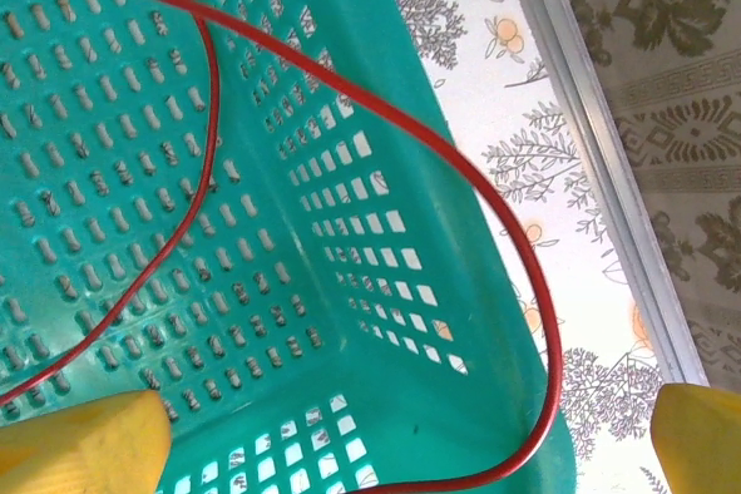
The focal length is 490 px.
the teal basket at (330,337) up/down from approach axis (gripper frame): Down: 5.9cm
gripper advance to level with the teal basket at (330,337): 9.8cm
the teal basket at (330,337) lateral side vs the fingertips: Left
